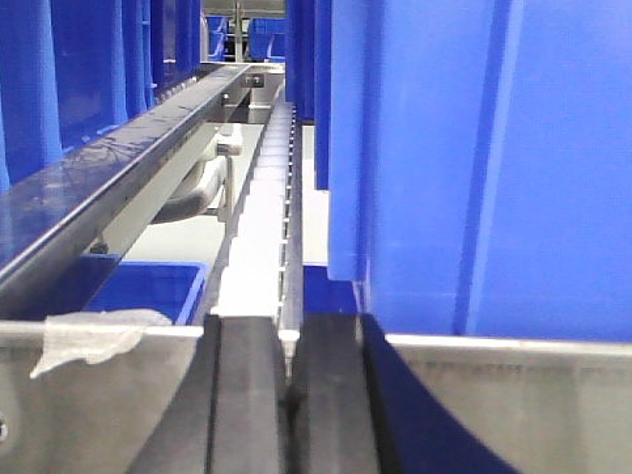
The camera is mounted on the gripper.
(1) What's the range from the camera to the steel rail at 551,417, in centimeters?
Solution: Its depth is about 18.7 centimeters.
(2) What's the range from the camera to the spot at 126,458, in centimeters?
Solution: Its depth is about 19.5 centimeters.
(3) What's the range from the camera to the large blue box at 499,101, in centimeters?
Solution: Its depth is about 17.2 centimeters.
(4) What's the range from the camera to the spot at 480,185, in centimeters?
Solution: Its depth is about 18.2 centimeters.
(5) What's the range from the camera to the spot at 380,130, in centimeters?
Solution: Its depth is about 18.3 centimeters.
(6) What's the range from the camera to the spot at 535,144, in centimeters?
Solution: Its depth is about 17.5 centimeters.
